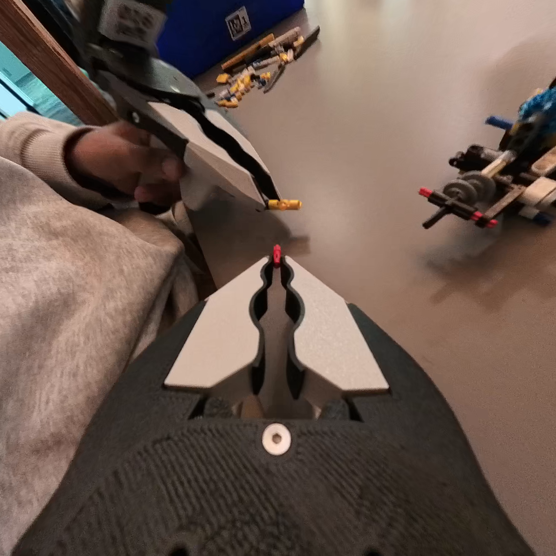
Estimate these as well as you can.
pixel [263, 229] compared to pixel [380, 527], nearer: pixel [380, 527]
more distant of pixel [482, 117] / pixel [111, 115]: pixel [111, 115]
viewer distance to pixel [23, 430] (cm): 10.8
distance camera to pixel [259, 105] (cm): 32.5
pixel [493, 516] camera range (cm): 4.3
